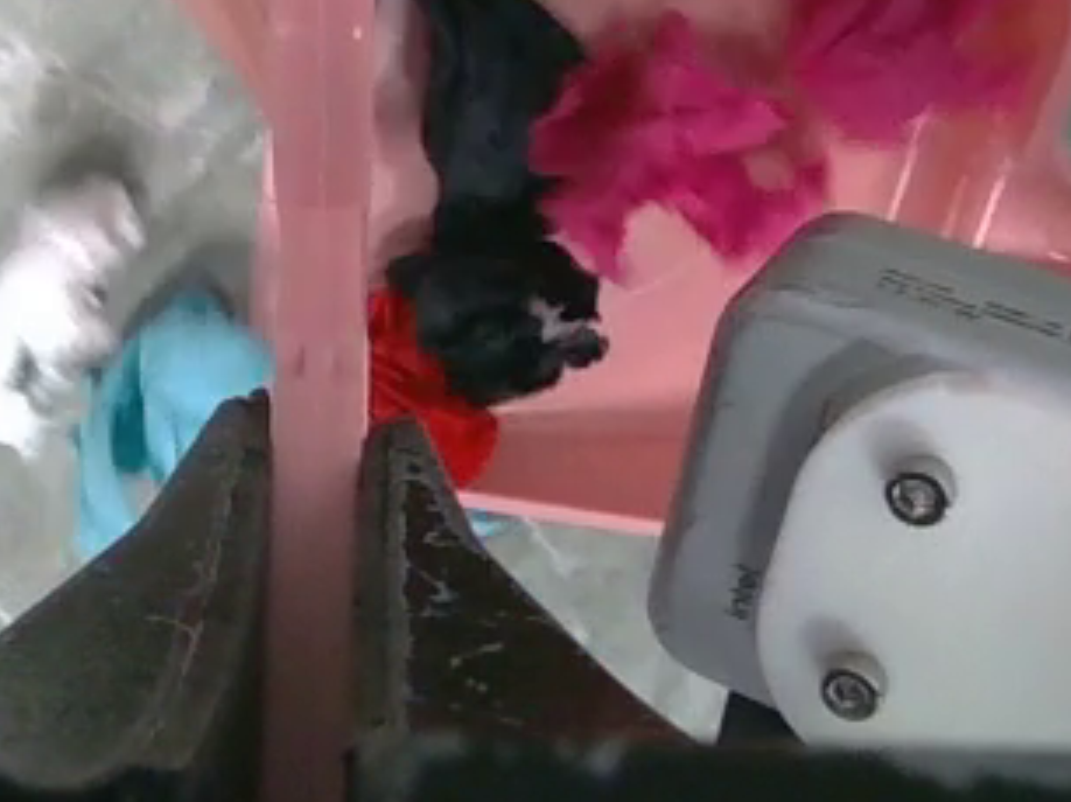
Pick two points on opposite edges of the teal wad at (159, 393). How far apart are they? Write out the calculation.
Actual span ≈ 4.5 cm
Edge pixels: (75, 485), (234, 312)
Span in the image = √((234 - 75)² + (485 - 312)²) = 235 px
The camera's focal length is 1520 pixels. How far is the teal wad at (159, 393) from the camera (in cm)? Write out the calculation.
Depth = focal length × actual span / span in the image = 1520 × 4.5 / 235 = 29.1 cm
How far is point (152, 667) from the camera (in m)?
0.086
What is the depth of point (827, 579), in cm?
12.6
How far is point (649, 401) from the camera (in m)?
0.287
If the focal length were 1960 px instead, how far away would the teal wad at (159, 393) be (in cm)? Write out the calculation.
Depth = focal length × actual span / span in the image = 1960 × 4.5 / 235 = 37.5 cm
